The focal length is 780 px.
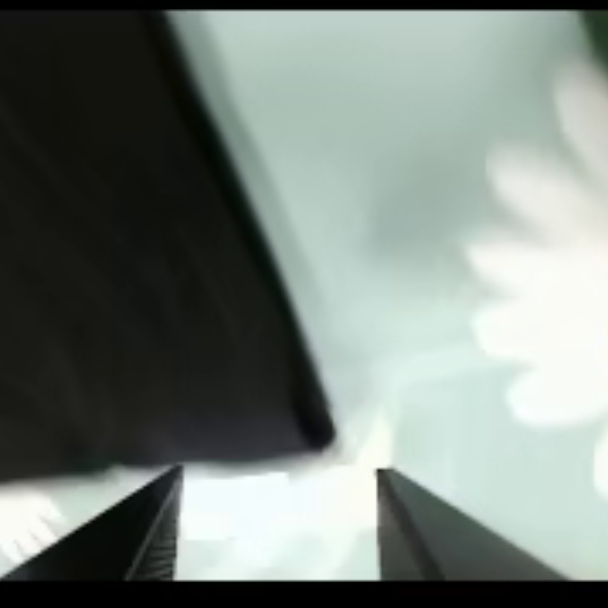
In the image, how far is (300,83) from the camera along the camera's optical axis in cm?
19.4

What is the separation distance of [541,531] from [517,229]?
9.4cm

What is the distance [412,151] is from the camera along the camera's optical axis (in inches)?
7.40

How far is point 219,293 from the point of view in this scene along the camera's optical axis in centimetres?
23.7

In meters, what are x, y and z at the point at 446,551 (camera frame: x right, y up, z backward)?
(0.026, -0.046, -0.143)

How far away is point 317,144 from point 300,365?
0.07m

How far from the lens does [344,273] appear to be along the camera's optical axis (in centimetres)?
21.2

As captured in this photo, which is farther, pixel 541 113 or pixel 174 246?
pixel 174 246

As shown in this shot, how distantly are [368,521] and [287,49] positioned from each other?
0.15 m

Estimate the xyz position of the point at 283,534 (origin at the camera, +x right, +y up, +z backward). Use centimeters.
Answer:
(-0.7, -8.3, -27.6)

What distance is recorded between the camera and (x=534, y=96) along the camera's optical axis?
17.0 centimetres

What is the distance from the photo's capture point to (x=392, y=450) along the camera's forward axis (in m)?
0.23

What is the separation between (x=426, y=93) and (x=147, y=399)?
14.9cm

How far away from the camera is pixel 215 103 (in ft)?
0.68

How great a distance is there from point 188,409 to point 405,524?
0.392 feet

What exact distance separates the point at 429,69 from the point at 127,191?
0.10 metres

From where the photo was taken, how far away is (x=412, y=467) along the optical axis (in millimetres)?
235

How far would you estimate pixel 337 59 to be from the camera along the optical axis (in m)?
0.19

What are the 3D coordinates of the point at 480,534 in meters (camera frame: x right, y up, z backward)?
(0.034, -0.045, -0.151)
